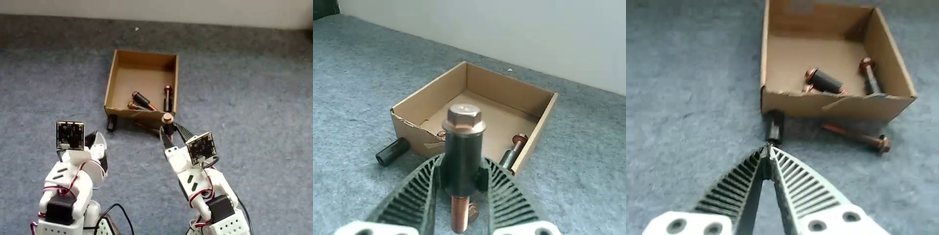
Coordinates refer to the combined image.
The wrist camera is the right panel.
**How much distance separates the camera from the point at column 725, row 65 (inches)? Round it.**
I'd estimate 11 in.

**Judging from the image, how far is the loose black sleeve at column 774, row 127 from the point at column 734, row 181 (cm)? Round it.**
It's about 13 cm.

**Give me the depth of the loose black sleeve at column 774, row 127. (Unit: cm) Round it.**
Close to 23 cm.

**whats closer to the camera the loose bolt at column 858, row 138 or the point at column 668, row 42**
The loose bolt at column 858, row 138 is in front.

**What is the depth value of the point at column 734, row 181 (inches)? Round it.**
I'd estimate 4 in.

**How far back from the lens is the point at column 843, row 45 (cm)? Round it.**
Around 32 cm.

